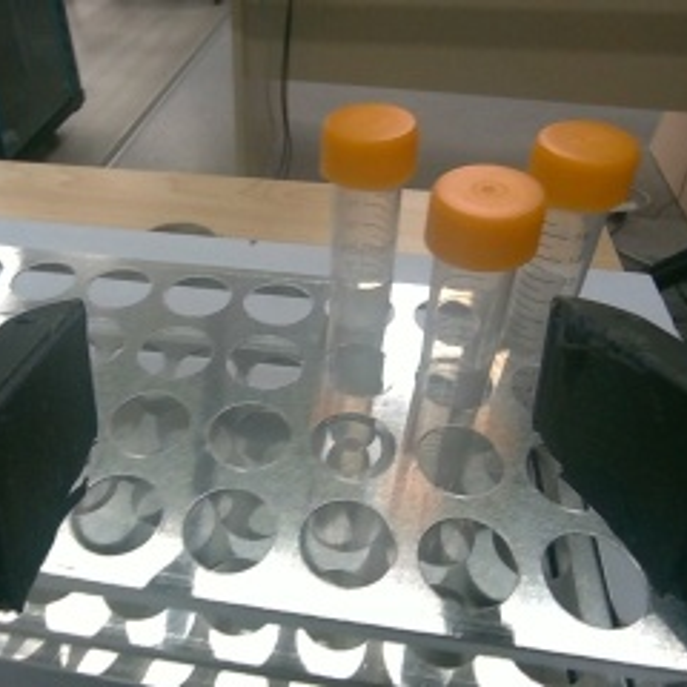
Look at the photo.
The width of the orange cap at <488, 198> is twenty millimetres.
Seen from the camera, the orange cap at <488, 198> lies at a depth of one hundred thirteen millimetres.
